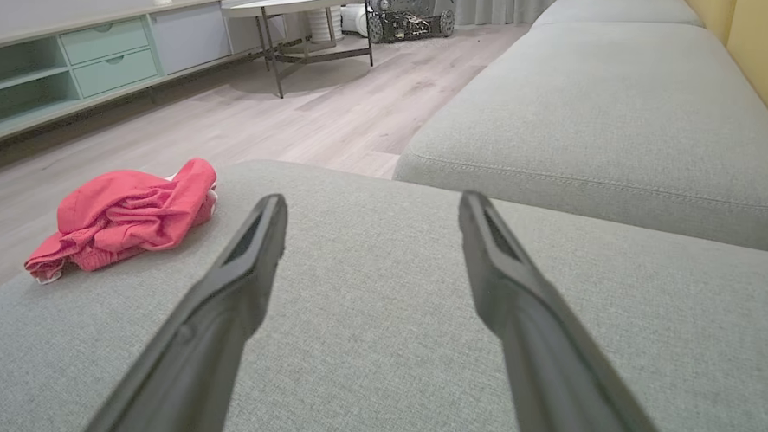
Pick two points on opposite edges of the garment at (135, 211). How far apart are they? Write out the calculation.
Physical size: about 18.1 cm
Edge pixels: (49, 236), (212, 190)
Apparent size = sqrt((212 - 49)^2 + (236 - 190)^2) = 169 px
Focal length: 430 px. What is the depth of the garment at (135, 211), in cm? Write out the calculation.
Depth = focal length * physical size / apparent size = 430 * 18.1 / 169 = 46.1 cm
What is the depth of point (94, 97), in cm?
196.2
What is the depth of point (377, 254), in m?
0.384
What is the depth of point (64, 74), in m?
1.875
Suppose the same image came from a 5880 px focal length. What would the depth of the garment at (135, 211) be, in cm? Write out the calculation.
Depth = focal length * physical size / apparent size = 5880 * 18.1 / 169 = 629.8 cm
